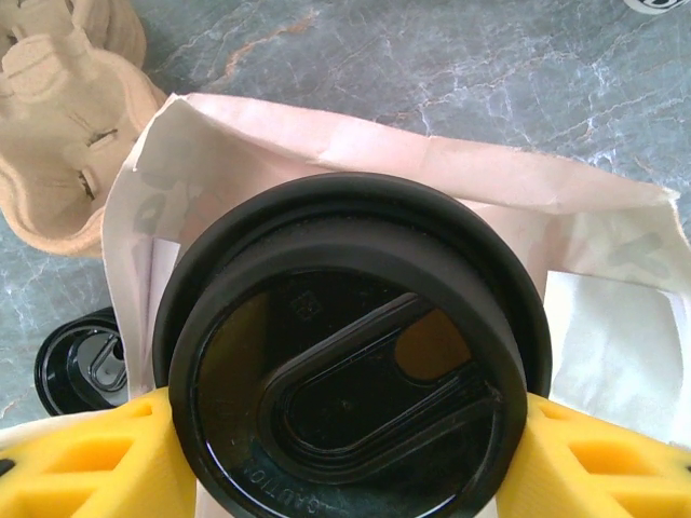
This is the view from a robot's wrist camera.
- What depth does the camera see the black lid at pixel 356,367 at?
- It's 8.3 centimeters away.
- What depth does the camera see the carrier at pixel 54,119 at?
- It's 25.1 centimeters away.
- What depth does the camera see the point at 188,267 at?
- It's 8.7 centimeters away.
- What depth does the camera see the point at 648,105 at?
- It's 34.6 centimeters away.
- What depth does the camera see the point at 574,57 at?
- It's 34.3 centimeters away.
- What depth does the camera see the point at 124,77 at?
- It's 23.4 centimeters away.
